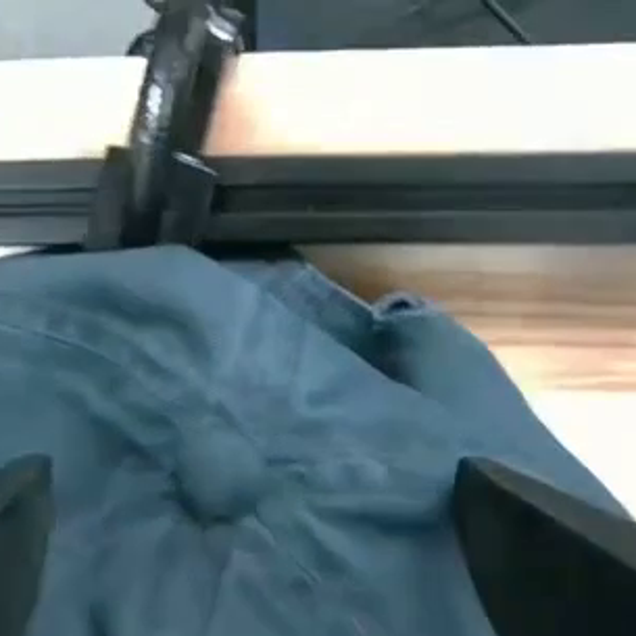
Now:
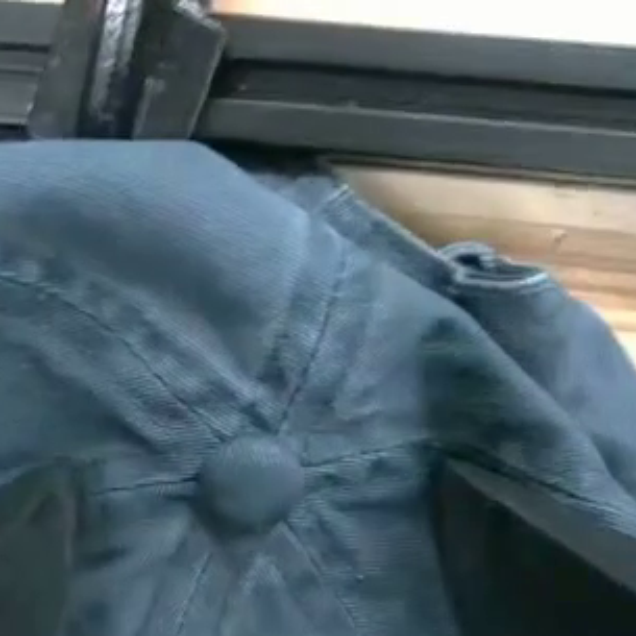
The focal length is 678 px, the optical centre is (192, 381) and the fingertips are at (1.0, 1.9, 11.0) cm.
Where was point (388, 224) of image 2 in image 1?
[341, 293]
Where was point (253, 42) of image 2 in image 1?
[237, 174]
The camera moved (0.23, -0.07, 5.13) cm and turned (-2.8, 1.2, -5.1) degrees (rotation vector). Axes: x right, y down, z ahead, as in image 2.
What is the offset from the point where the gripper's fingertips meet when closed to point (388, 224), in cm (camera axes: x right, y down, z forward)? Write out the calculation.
Same point in image 1: (341, 293)
Lens distortion: small
With the camera's turn undone = (341, 293) rotated by (2.8, -1.2, 5.1) degrees = (336, 273)
Disparity in x = 336 - 388 = -52 px
Pixels from centre = 336 - 192 = 144 px
Depth = (focal length * move right - pixels from centre * move ahead) / disparity = (678 * 0.23 - 144 * 5.13) / (-52) = (155.94 - 738.72) / (-52) = -582.78 / (-52) = 11.2 cm
Right of the camera = (x - centre x) * depth / focal length = (388 - 192) * 11.2 / 678 = 3.2 cm
Down from the camera = (y - centre y) * depth / focal length = (224 - 381) * 11.2 / 678 = -2.6 cm
Offset = (right, down, depth) - fingertips = (3.2, -2.6, 11.2) - (1.0, 1.9, 11.0) = (2.2, -4.5, 0.2) cm
Between the fingers? no
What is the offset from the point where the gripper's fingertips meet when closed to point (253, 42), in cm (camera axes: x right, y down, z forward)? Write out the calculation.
Same point in image 1: (237, 174)
Lens distortion: small
With the camera's turn undone = (237, 174) rotated by (2.8, -1.2, 5.1) degrees = (243, 142)
Disparity in y = 142 - 42 = 100 px
Pixels from centre = 142 - 381 = -239 px
Depth = (focal length * move down - pixels from centre * move ahead) / disparity = (678 * (-0.07) - (-239) * 5.13) / 100 = (-47.46 - (-1226.07)) / 100 = 1178.61 / 100 = 11.8 cm
Right of the camera = (x - centre x) * depth / focal length = (253 - 192) * 11.8 / 678 = 1.1 cm
Down from the camera = (y - centre y) * depth / focal length = (42 - 381) * 11.8 / 678 = -5.9 cm
Offset = (right, down, depth) - fingertips = (1.1, -5.9, 11.8) - (1.0, 1.9, 11.0) = (0.1, -7.8, 0.8) cm
Between the fingers? no
